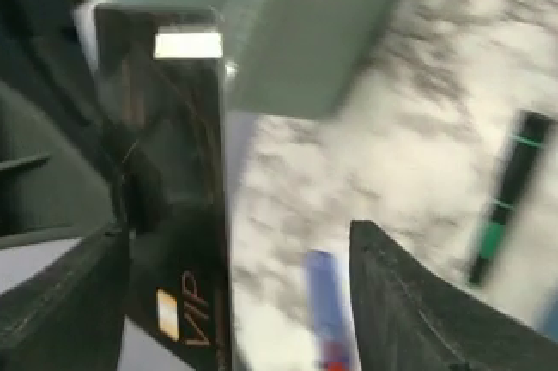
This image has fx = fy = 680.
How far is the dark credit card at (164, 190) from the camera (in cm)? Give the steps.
Real size ≈ 8.1 cm
Endpoints: (158, 9), (170, 350)
Size in the image = √((170 - 158)² + (350 - 9)²) = 341 px
Depth = focal length × real size / size in the image = 680 × 8.1 / 341 = 16.2 cm
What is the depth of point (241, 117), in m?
0.803
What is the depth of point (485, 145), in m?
0.385
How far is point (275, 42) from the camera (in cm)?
49.6
